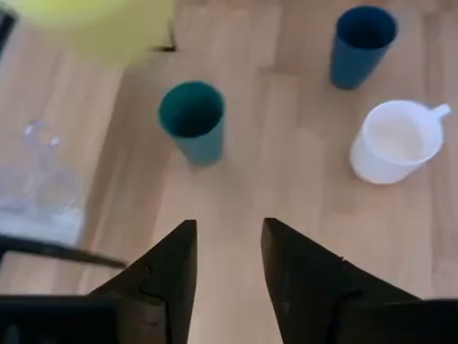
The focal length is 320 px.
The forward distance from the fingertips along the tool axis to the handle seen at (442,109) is 30.5 cm.
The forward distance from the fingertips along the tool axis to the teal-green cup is 36.4 cm.
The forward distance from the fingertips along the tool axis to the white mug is 34.3 cm.
